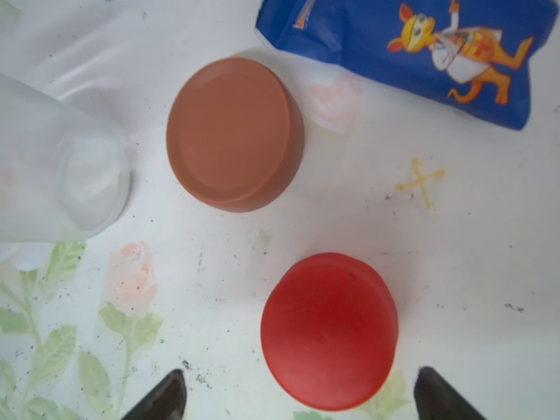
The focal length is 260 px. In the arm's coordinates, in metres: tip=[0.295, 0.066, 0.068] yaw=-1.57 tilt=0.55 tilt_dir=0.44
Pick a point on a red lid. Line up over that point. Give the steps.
Red lid: at (329, 324)
Going straight down, the gripper lands at: (318, 347)
Offset right in the image: about 0.005 m
Offset up in the image: about 0.010 m
Image right, in the arm's axes = (cos(yaw), sin(yaw)) = (cos(-1.57), sin(-1.57)) = (0.001, -1.000)
Image up, in the arm's axes = (-sin(yaw), cos(yaw)) = (1.000, 0.001)
Move = offset right * image right + offset up * image up = 0.005 * (0.001, -1.000) + 0.010 * (1.000, 0.001) = (0.010, -0.005) m
New position = tip + move = (0.295, 0.066) + (0.010, -0.005) = (0.305, 0.061) m
Length of the move = sqrt(0.010^2 + (-0.005)^2) = 0.011 m
Lined up before moving (within 0.02 m)? 0.011 < 0.02, so yes
